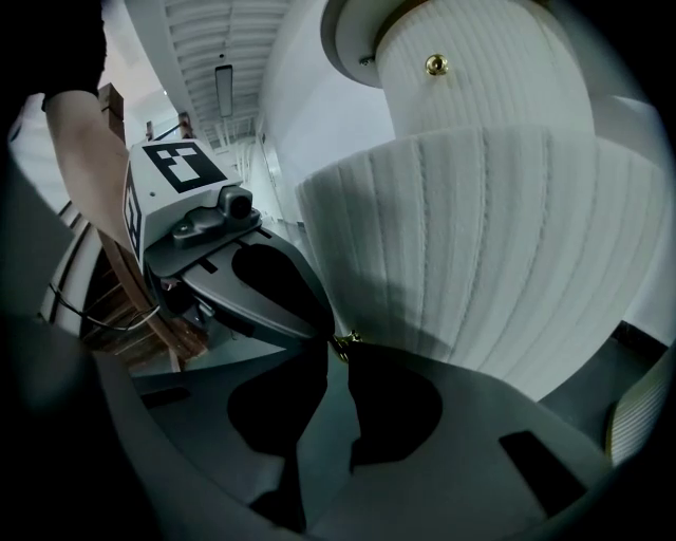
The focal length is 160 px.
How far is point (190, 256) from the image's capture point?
0.087m

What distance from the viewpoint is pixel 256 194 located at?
465.3cm

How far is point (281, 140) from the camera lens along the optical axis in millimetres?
1952

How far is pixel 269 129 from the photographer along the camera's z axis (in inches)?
85.36

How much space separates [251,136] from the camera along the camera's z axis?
3292mm

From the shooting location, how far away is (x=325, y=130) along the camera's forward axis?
107.3 cm

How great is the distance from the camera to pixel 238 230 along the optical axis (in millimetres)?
122

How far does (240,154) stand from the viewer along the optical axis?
3928 mm

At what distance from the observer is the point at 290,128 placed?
5.055ft
